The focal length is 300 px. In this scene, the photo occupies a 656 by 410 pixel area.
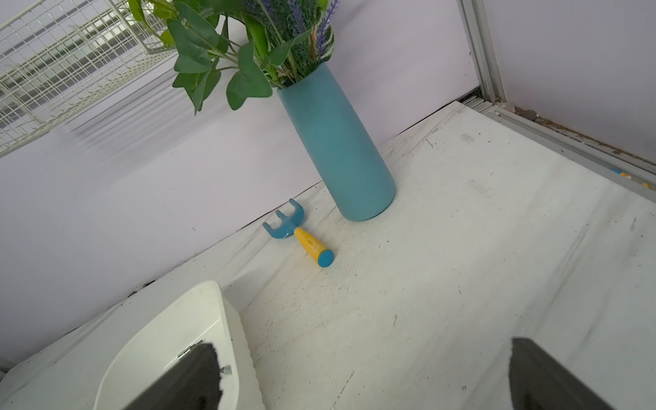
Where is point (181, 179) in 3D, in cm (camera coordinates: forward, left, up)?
(60.2, 27.2, 4.9)

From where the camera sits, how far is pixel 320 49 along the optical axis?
0.352m

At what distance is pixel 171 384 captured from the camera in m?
0.083

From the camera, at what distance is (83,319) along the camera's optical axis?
29.07 inches

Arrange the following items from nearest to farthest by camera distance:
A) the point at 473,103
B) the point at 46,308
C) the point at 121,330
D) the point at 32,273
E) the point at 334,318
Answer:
the point at 334,318 → the point at 473,103 → the point at 121,330 → the point at 32,273 → the point at 46,308

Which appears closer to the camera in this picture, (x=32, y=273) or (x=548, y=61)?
(x=548, y=61)

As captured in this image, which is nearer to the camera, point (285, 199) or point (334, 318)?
point (334, 318)

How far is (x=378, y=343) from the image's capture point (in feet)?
1.040

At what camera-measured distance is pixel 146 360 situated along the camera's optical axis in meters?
0.451

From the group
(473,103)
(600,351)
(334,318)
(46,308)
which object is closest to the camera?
(600,351)

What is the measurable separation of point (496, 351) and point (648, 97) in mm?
315

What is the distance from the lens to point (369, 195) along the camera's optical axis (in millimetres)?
436

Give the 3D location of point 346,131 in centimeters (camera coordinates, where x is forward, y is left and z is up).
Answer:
(39.3, -2.6, 9.1)

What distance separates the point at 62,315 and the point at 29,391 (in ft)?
0.433

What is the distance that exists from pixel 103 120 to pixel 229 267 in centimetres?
31.3

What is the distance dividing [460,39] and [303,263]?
0.478 meters

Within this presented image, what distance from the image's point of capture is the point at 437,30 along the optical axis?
1.710ft

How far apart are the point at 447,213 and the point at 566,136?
20.6 centimetres

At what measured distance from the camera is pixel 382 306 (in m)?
0.344

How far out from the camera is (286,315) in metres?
0.417

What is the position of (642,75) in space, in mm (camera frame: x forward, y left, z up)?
(285, -346, 132)

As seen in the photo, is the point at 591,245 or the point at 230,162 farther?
the point at 230,162

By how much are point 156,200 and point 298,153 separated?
0.926 feet
